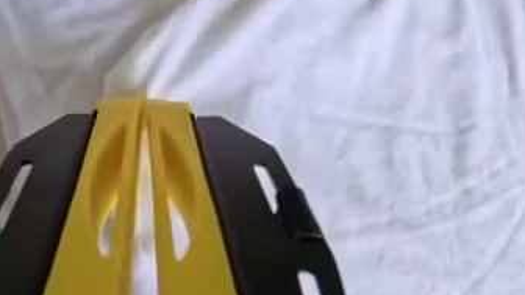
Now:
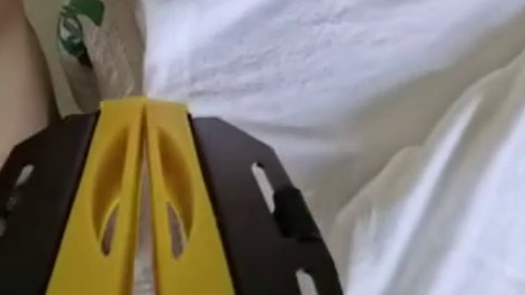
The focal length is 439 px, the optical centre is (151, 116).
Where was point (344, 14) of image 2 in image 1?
out of view
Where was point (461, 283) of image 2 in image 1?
[285, 135]
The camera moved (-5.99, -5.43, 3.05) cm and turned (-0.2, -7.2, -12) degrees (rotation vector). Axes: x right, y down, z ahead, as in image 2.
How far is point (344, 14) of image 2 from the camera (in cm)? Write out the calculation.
In image 1: out of view, so can't triangulate
Depth ≈ 21.5 cm
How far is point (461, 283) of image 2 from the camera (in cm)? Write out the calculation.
In image 1: (285, 135)
Lens distortion: too large to triangulate
Depth ≈ 17.1 cm
